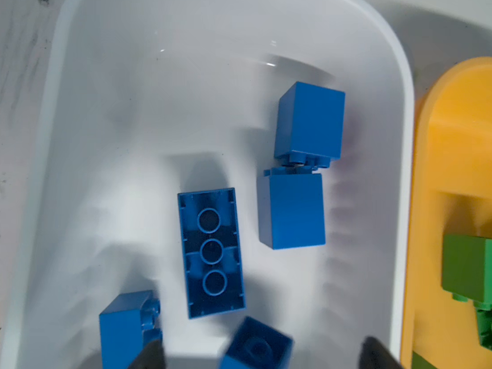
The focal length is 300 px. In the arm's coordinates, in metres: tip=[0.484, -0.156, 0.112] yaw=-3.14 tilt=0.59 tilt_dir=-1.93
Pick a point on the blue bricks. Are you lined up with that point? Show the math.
Blue bricks: pixel (213, 252)
Where the gripper would land: (228, 282)
Error right in the picture: about -0.008 m
Error up in the picture: about 0.016 m
Picture right, in the arm's axes = (cos(yaw), sin(yaw)) = (cos(-3.14), sin(-3.14)) = (-1.000, -0.002)
Picture up, in the arm's axes = (-sin(yaw), cos(yaw)) = (0.002, -1.000)
Move = error right * picture right + error up * picture up = -0.008 * (-1.000, -0.002) + 0.016 * (0.002, -1.000) = (0.008, -0.016) m
Target = tip + move = (0.484, -0.156) + (0.008, -0.016) = (0.492, -0.172) m
Distance to move = sqrt(0.008^2 + (-0.016)^2) = 0.018 m
Lined up (within 0.02 m)? 0.018 < 0.02, so yes
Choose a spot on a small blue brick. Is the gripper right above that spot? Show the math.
Small blue brick: pixel (255, 363)
Where the gripper would land: (228, 282)
Error right in the picture: about 0.015 m
Error up in the picture: about -0.039 m
Picture right, in the arm's axes = (cos(yaw), sin(yaw)) = (cos(-3.14), sin(-3.14)) = (-1.000, -0.002)
Picture up, in the arm's axes = (-sin(yaw), cos(yaw)) = (0.002, -1.000)
Move = error right * picture right + error up * picture up = 0.015 * (-1.000, -0.002) + (-0.039) * (0.002, -1.000) = (-0.015, 0.039) m
Target = tip + move = (0.484, -0.156) + (-0.015, 0.039) = (0.469, -0.117) m
Distance to move = sqrt((-0.015)^2 + 0.039^2) = 0.042 m
Lined up (within 0.02 m)? 0.042 >= 0.02, so no
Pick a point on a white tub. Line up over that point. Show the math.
White tub: pixel (122, 47)
Where the gripper would land: (228, 282)
Error right in the picture: about -0.058 m
Error up in the picture: about 0.118 m
Picture right, in the arm's axes = (cos(yaw), sin(yaw)) = (cos(-3.14), sin(-3.14)) = (-1.000, -0.002)
Picture up, in the arm's axes = (-sin(yaw), cos(yaw)) = (0.002, -1.000)
Move = error right * picture right + error up * picture up = -0.058 * (-1.000, -0.002) + 0.118 * (0.002, -1.000) = (0.058, -0.118) m
Target = tip + move = (0.484, -0.156) + (0.058, -0.118) = (0.542, -0.274) m
Distance to move = sqrt(0.058^2 + (-0.118)^2) = 0.131 m
Lined up already (within 0.02 m)? 0.131 >= 0.02, so no
